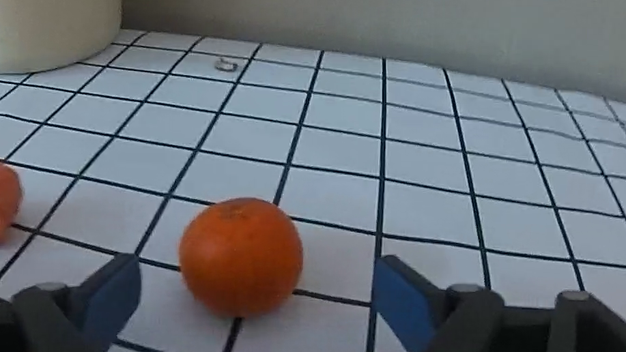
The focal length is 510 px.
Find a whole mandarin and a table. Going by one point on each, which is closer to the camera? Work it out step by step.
Whole mandarin: pixel (242, 256), depth ~ 15.5 cm
Table: pixel (544, 171), depth ~ 26.3 cm
Comparison: 15.5 < 26.3
Answer: whole mandarin
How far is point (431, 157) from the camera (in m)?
0.27
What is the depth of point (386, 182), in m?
0.25
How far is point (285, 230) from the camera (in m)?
0.16
